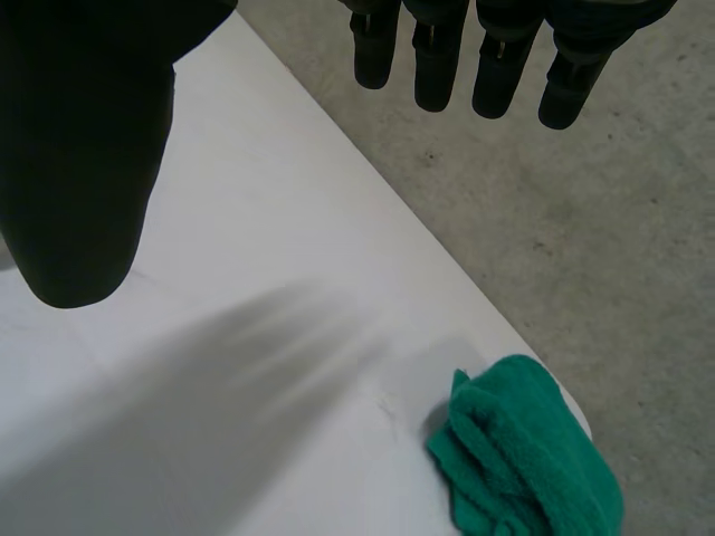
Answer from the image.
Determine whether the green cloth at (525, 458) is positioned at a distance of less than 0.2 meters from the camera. No
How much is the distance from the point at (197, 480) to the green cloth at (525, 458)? About 0.197 meters apart.
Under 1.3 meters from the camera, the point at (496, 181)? Yes
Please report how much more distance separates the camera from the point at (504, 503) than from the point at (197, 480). Something like 0.079 meters.
